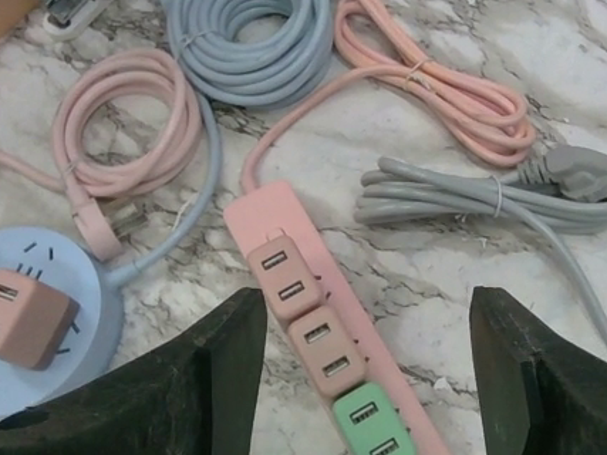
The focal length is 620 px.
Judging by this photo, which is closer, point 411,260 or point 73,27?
point 411,260

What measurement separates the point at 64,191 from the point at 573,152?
316 mm

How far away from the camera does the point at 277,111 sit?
42.5cm

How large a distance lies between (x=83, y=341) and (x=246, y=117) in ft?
0.573

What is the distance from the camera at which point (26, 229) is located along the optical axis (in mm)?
385

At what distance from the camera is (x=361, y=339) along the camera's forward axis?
331 millimetres

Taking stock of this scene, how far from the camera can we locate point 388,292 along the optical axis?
36.7 cm

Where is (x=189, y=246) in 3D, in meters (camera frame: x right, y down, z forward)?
(-0.069, 0.012, 0.398)

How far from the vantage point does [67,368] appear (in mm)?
348

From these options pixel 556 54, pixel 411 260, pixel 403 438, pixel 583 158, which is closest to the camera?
pixel 403 438

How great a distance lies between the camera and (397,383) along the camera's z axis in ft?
1.051

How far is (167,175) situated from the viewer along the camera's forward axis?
0.408 m

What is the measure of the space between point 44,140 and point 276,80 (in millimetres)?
166

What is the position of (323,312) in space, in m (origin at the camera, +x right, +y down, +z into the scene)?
(0.010, 0.040, 0.294)

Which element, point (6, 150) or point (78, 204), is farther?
point (6, 150)

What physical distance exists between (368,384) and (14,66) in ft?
1.162

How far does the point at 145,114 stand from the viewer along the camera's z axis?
1.442 feet

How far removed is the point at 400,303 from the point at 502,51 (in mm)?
198

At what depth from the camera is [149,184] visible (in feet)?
1.331

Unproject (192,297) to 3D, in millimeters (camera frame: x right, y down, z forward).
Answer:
(-65, 42, 384)

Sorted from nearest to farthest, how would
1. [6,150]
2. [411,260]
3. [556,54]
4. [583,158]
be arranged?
[583,158] → [411,260] → [556,54] → [6,150]

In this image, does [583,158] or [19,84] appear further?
[19,84]

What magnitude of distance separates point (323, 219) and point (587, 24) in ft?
0.790
